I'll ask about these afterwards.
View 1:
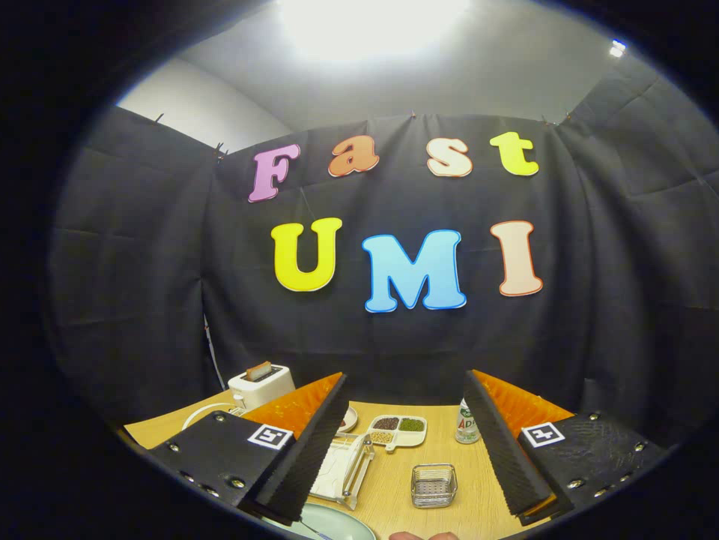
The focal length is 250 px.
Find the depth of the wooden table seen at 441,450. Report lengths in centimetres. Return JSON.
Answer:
{"result_cm": 41.1}
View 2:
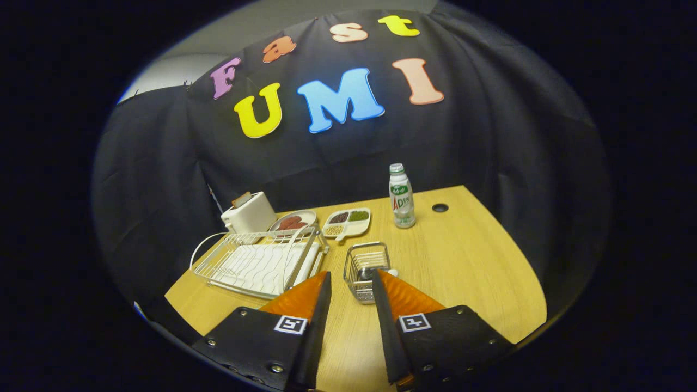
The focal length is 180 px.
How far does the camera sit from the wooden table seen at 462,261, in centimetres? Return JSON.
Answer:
{"result_cm": 31.2}
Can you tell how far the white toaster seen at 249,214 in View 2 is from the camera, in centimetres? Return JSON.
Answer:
{"result_cm": 59.6}
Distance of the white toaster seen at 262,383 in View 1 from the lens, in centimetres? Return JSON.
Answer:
{"result_cm": 58.3}
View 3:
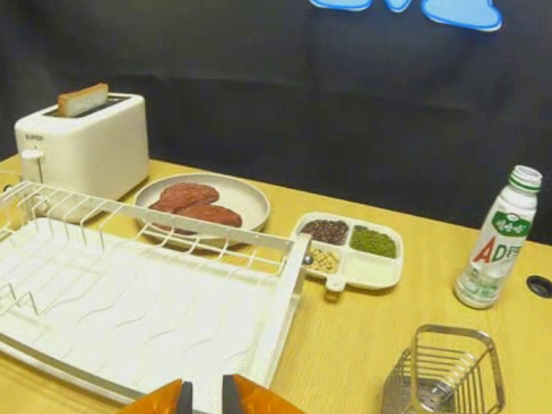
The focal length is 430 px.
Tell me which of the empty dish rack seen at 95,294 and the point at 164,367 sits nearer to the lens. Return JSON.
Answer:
{"result": "point at 164,367"}
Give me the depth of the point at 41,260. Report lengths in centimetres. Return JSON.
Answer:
{"result_cm": 46.9}
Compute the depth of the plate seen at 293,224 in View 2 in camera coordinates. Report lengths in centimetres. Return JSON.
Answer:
{"result_cm": 66.9}
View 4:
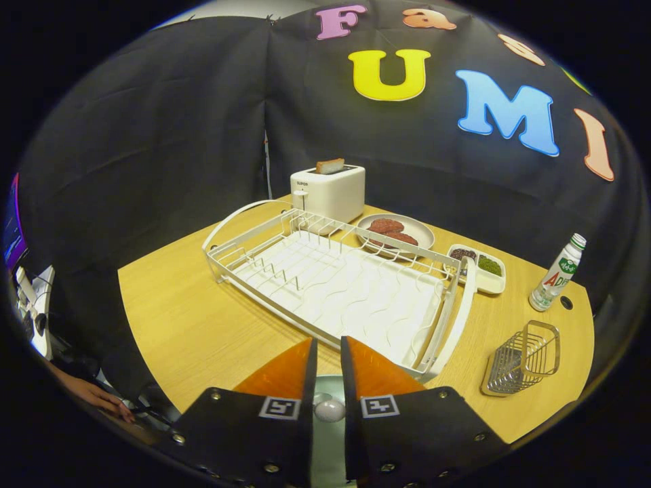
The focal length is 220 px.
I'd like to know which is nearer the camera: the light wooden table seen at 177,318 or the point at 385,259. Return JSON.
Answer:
{"result": "light wooden table seen at 177,318"}
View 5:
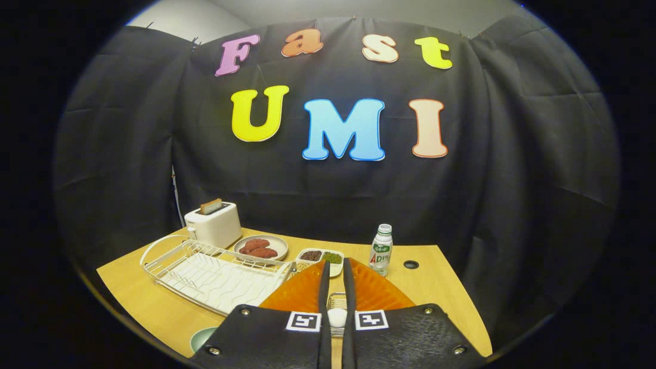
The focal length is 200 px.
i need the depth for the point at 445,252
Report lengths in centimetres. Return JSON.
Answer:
{"result_cm": 79.2}
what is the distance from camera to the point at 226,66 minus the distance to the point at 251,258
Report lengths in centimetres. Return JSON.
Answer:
{"result_cm": 28.5}
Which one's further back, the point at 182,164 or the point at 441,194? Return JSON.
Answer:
{"result": "point at 182,164"}
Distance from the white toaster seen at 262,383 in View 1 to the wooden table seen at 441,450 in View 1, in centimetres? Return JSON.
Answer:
{"result_cm": 51.0}
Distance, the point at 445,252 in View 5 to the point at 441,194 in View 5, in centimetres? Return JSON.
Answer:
{"result_cm": 35.9}
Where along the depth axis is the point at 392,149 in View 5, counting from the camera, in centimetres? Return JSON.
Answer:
{"result_cm": 76.4}
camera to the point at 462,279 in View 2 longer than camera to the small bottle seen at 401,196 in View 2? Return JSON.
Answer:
{"result": false}
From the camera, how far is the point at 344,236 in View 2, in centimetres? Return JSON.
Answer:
{"result_cm": 52.4}
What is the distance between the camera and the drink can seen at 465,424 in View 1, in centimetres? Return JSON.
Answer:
{"result_cm": 40.5}
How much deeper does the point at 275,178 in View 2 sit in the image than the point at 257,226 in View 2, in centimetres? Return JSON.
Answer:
{"result_cm": 22.0}
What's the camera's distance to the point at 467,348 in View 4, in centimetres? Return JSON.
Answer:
{"result_cm": 25.4}
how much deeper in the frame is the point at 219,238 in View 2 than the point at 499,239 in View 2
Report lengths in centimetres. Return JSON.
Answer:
{"result_cm": 60.5}
